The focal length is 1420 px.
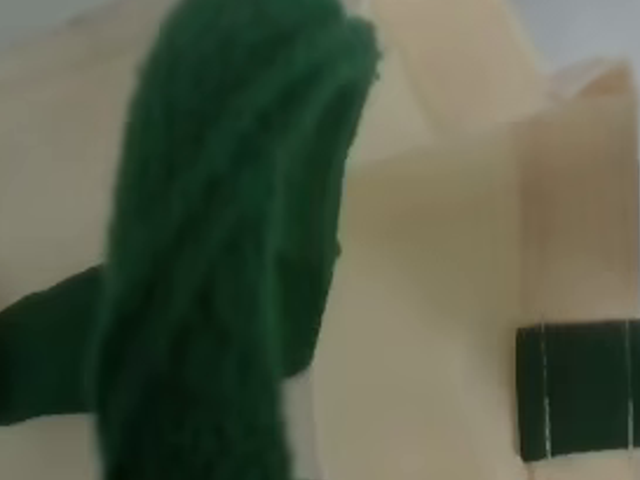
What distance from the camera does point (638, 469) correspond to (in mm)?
496

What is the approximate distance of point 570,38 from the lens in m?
0.550

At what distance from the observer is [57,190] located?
0.440 metres

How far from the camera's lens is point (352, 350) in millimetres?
452

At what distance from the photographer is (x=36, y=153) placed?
44.9 centimetres
